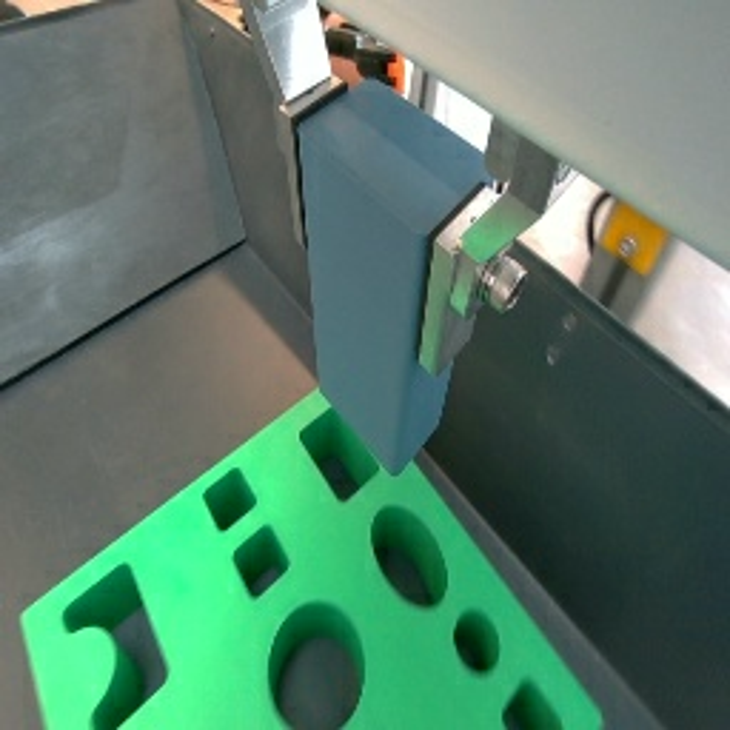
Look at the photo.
Taking 70 cm as the threshold, is the spot at pixel (x=149, y=466) beyond it from the camera? Reply YES or NO.
NO
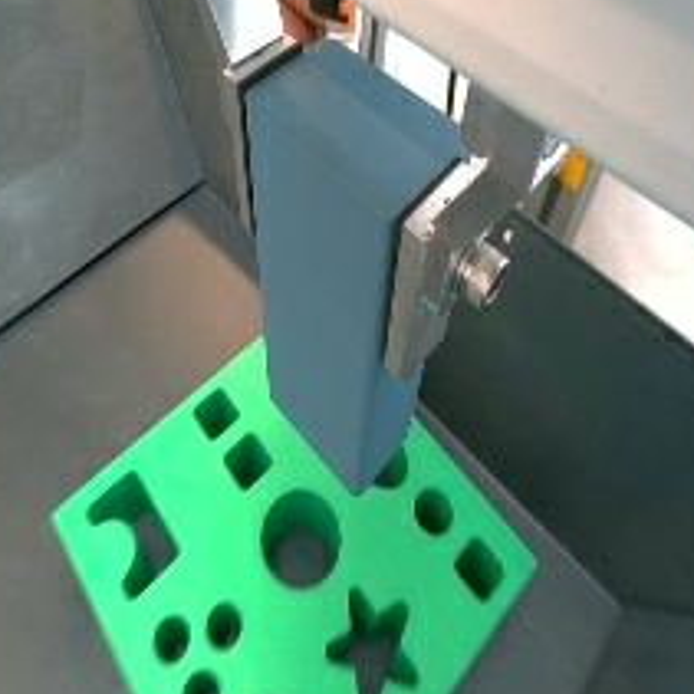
Taking 80 cm as the threshold, is the spot at pixel (x=583, y=580) beyond it from the camera? Reply YES or NO.
NO
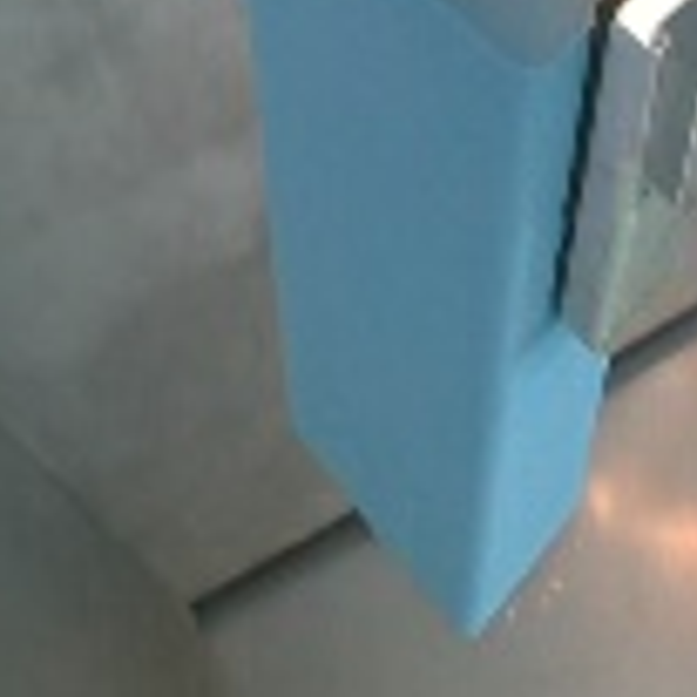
Taking 23 cm as the threshold, is the spot at pixel (x=10, y=30) beyond it from the camera? Reply YES or NO.
YES
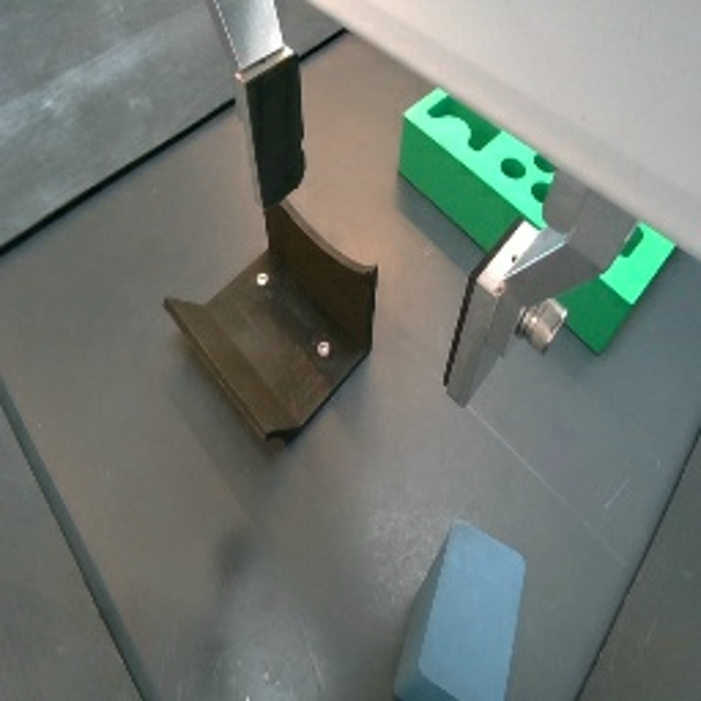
Taking 8 cm as the threshold, is the spot at pixel (x=250, y=88) beyond it from the camera? Reply YES or NO.
YES
